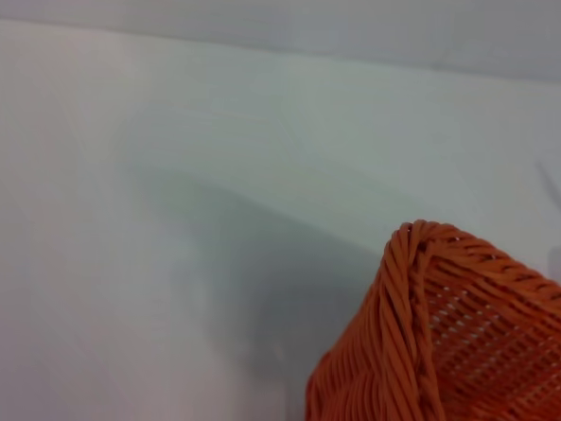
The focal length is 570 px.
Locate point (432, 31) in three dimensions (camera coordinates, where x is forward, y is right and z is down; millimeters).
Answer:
(430, 112, -132)

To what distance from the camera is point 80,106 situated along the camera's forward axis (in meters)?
0.305

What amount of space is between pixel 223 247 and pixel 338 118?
0.151 m

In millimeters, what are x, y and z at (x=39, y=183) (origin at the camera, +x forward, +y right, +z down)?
(270, -113, -13)

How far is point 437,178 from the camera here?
1.422 feet

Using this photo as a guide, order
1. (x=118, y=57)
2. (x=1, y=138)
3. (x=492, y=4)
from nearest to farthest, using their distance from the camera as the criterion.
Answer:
(x=1, y=138), (x=118, y=57), (x=492, y=4)

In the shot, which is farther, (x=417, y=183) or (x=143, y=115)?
(x=417, y=183)

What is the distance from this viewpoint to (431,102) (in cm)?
47.3

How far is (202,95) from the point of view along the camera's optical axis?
35.8 cm

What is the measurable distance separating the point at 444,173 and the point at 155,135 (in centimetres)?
22.6

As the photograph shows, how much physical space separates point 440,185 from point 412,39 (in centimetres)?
11.1

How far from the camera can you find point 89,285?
0.257m

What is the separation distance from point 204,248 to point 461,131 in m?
0.266

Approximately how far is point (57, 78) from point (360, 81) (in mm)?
226

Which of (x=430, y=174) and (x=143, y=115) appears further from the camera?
(x=430, y=174)

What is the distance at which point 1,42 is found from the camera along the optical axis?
0.297 m

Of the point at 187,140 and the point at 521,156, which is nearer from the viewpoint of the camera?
the point at 187,140

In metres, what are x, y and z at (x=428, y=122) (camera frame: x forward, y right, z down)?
(0.458, 0.116, -0.069)

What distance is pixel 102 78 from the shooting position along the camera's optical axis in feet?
1.054

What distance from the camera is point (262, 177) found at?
35.2 cm

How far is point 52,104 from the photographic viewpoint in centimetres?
29.5

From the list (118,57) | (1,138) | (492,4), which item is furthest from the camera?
(492,4)

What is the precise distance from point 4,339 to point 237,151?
17.3cm
